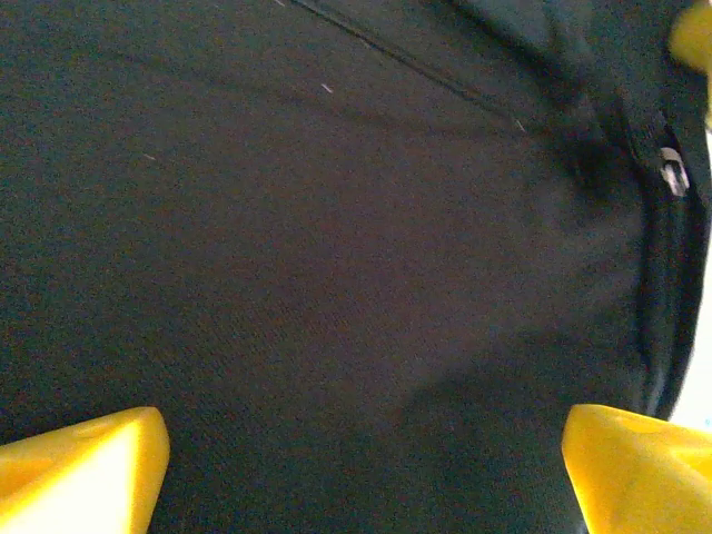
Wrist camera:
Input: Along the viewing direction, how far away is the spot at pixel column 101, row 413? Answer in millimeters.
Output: I'd say 102 millimeters.
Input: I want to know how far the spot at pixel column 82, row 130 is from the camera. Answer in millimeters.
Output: I'd say 110 millimeters.
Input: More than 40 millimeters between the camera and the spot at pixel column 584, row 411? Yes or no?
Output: yes
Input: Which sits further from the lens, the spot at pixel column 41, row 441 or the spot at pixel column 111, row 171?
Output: The spot at pixel column 111, row 171.
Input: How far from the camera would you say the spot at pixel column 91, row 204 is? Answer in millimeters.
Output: The camera is 109 millimeters from the spot at pixel column 91, row 204.
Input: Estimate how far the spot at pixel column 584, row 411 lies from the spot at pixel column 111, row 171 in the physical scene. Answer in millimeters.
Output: Roughly 124 millimeters in a straight line.
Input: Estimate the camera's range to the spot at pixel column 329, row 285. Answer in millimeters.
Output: It's about 133 millimeters away.
